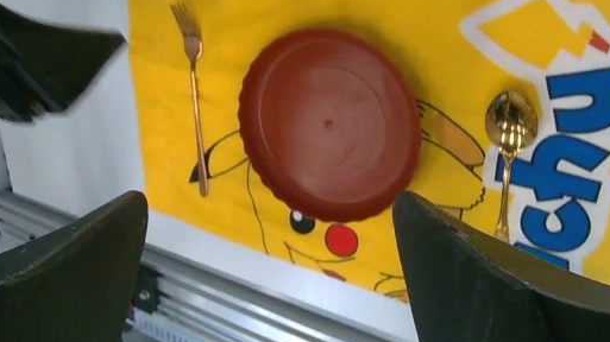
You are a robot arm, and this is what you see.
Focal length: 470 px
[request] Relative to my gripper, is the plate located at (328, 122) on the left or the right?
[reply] For the plate located at (328, 122), it's right.
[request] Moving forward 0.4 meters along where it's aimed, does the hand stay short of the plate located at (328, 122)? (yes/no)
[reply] no
